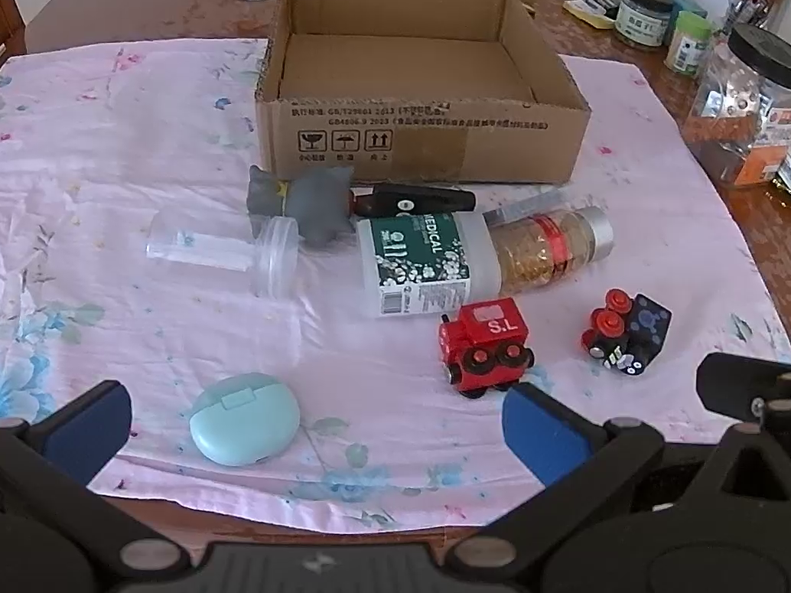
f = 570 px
With the red toy train as the reference, the mint round case at [244, 418] lies to the left in the picture.
Vertical direction in the photo, the mint round case at [244, 418] to the gold-filled jar: up.
The mint round case at [244, 418], as compared with the gold-filled jar, is found further to the left in the image.
The horizontal direction the gold-filled jar must move in the image to reach the pink floral cloth at [95, 272] is left.
Considering only the image's vertical axis, the way the pink floral cloth at [95, 272] lies from the mint round case at [244, 418] is up.
Vertical direction of the red toy train from the gold-filled jar in the frame: down
